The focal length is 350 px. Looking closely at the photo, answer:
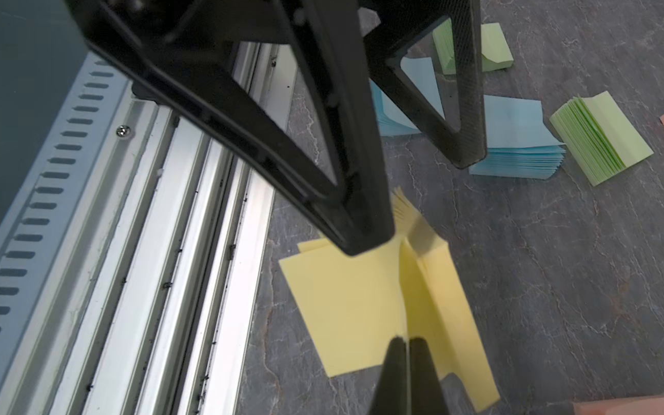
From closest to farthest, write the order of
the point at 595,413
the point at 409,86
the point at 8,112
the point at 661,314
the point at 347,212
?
the point at 347,212
the point at 409,86
the point at 595,413
the point at 661,314
the point at 8,112

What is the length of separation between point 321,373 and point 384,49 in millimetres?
210

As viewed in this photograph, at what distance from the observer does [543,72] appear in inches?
13.05

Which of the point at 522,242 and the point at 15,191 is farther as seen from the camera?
the point at 15,191

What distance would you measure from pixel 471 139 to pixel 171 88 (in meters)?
0.102

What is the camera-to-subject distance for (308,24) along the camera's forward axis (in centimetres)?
6.9

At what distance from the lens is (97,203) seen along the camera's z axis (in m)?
0.304

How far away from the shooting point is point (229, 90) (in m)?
0.097

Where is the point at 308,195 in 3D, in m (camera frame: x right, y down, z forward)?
(-0.005, -0.003, 0.090)

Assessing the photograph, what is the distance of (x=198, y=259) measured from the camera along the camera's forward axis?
0.289 meters

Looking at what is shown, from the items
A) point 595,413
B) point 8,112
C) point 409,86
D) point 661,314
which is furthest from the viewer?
point 8,112

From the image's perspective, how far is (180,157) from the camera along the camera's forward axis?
0.313 metres

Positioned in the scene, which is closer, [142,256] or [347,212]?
[347,212]

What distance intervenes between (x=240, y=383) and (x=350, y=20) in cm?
25.1

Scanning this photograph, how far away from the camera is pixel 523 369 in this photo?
0.837 feet

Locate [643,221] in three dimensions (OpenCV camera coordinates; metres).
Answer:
(0.293, 0.015, 0.279)

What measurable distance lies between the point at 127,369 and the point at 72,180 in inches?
5.46

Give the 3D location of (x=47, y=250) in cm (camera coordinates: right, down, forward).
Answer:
(-19.3, 2.5, 29.5)

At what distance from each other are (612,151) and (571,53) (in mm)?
139

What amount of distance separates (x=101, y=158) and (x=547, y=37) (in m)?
0.451

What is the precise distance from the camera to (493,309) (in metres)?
0.268

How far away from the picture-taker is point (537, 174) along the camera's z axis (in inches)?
11.39

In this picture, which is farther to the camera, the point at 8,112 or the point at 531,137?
the point at 8,112
